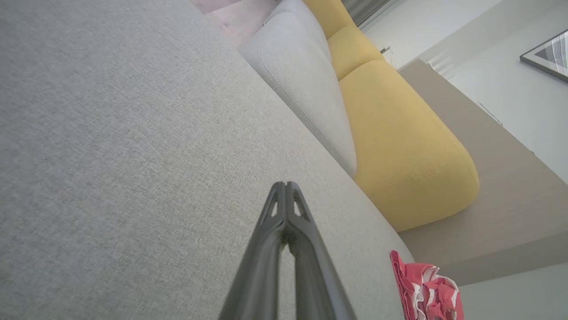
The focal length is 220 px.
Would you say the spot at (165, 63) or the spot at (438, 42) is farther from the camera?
spot at (438, 42)
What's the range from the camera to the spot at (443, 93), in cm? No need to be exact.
125
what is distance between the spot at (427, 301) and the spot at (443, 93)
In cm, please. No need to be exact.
129
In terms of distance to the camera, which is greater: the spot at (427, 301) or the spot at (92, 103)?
spot at (427, 301)
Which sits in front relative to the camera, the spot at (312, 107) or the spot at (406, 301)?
spot at (406, 301)
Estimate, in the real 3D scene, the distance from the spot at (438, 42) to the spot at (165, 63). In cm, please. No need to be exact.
206
